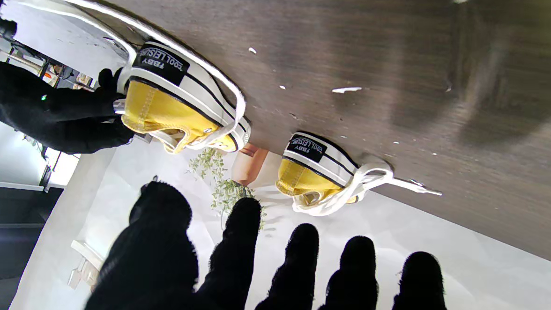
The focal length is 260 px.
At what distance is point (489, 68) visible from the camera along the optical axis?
0.078 metres

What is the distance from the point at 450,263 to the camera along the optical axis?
0.455 m

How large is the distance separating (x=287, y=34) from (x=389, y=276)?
1.698 ft

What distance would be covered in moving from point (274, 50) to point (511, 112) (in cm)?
10.0

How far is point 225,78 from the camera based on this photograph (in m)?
0.202

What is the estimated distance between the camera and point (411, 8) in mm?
70

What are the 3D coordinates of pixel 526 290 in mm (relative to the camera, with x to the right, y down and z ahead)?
(425, 229, 411)

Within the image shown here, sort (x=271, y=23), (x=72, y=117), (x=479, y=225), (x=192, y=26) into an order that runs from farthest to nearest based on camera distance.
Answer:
(x=479, y=225) > (x=72, y=117) > (x=192, y=26) > (x=271, y=23)

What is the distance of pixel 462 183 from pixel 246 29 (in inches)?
8.02

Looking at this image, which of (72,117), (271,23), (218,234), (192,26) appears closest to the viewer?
(271,23)

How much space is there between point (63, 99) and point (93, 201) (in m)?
0.796

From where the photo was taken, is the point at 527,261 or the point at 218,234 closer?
the point at 527,261

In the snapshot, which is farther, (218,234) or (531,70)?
(218,234)

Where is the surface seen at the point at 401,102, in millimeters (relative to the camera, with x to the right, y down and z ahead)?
(60, -25, 123)

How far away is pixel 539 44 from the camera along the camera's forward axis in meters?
0.063

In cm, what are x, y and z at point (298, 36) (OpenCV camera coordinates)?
(1.0, -4.9, 10.9)

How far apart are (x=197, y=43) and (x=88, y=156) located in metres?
0.946

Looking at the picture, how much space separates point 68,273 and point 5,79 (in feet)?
2.909

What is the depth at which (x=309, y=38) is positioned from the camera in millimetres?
106

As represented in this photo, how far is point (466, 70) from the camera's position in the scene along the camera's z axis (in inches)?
3.26

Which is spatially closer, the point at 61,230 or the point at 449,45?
the point at 449,45

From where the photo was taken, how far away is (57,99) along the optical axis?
0.745 feet

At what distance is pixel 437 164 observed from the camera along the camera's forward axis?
7.44 inches
